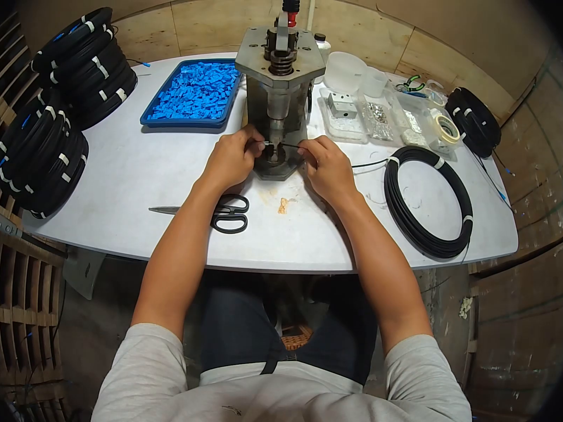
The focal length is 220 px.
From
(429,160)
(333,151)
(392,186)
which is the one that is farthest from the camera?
(429,160)

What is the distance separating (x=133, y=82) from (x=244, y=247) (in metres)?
0.676

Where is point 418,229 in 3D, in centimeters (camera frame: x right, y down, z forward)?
(28.1, 3.8, 38.1)

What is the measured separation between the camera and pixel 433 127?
48.1cm

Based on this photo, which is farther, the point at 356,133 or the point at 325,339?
the point at 356,133

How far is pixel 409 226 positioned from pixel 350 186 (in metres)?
0.163

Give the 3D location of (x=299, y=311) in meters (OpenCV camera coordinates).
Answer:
(0.092, 0.492, 0.984)

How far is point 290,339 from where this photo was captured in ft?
1.851

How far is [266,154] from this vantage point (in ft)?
1.429

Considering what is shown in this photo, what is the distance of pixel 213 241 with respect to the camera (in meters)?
0.367

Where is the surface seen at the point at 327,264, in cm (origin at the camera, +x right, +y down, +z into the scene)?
(8.3, 9.5, 37.1)

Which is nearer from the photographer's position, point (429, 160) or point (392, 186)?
point (392, 186)

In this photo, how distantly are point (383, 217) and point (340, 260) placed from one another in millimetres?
142

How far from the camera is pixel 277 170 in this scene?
0.428m

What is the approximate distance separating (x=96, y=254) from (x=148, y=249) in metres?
0.989

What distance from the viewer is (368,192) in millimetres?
447

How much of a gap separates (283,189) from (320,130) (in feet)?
0.653

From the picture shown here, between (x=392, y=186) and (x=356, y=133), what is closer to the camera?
(x=392, y=186)

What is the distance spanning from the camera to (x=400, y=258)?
32.0cm

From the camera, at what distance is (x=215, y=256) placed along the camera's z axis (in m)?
0.358

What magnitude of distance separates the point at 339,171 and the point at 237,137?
0.183 m

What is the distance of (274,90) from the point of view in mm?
262

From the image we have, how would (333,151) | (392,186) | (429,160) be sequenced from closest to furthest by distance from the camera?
(333,151) < (392,186) < (429,160)
